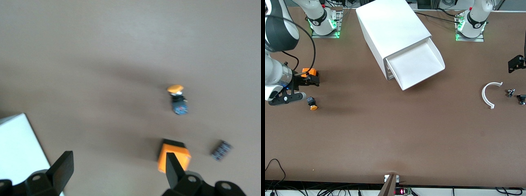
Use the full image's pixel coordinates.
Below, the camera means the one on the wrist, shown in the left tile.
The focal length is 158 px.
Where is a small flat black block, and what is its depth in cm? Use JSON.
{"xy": [221, 150], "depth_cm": 49.1}
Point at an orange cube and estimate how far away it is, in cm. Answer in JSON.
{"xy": [182, 157], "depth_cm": 44.9}
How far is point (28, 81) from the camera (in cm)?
47.6
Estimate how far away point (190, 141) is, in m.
0.50
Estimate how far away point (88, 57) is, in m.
0.44
